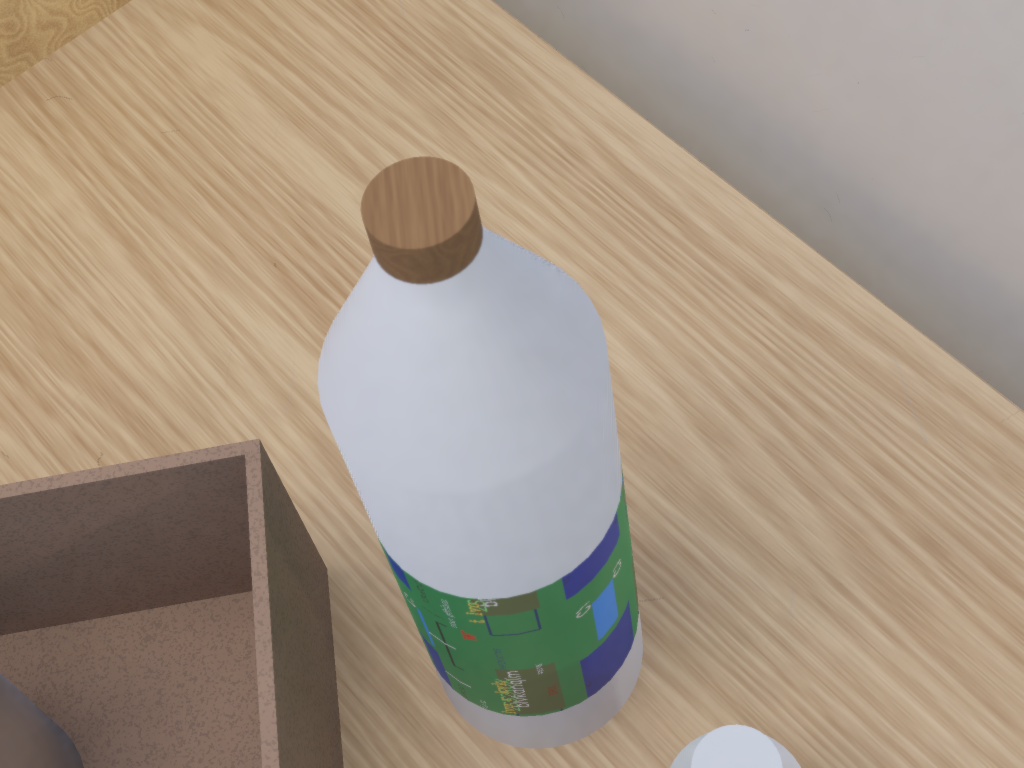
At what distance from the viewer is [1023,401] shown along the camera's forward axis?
30.47 inches

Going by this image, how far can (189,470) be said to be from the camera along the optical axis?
23.78 inches

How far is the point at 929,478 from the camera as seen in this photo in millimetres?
693

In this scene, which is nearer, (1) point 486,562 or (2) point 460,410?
(2) point 460,410

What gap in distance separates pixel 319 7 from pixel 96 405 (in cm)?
26.8

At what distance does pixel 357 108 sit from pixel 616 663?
1.193ft

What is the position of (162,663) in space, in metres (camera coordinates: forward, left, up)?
(0.687, 0.152, -0.121)

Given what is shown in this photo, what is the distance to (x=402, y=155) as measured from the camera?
2.698ft

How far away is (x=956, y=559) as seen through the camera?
672 millimetres

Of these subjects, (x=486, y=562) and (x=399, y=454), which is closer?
(x=399, y=454)

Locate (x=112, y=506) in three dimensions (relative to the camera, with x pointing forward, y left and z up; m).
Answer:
(0.619, 0.156, -0.048)

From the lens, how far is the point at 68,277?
807 mm

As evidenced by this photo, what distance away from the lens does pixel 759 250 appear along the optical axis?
76.6cm

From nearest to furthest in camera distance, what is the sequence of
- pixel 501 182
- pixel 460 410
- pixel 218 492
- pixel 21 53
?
pixel 460 410
pixel 218 492
pixel 501 182
pixel 21 53

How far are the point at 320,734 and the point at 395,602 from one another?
0.288 ft

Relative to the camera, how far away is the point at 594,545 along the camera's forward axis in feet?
1.712

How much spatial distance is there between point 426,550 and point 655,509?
0.737 ft
